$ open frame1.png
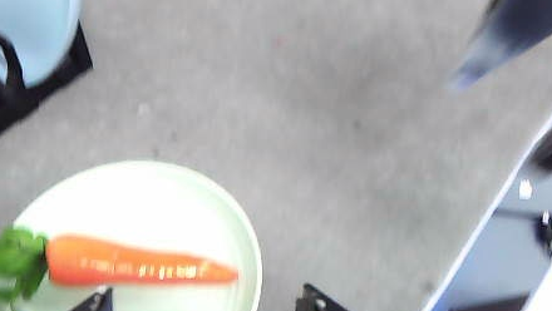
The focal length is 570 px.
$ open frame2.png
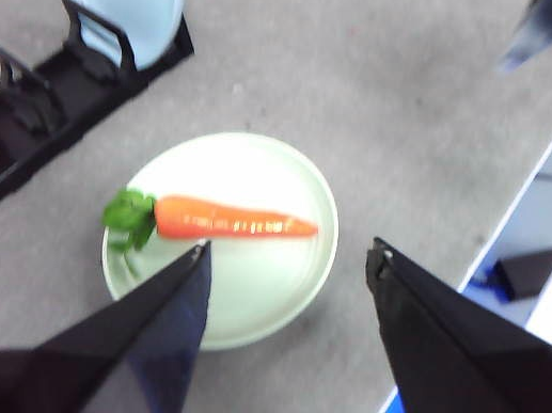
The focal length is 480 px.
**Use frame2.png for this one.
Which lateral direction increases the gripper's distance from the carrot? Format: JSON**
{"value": "right"}

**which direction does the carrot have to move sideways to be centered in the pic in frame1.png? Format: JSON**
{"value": "right"}

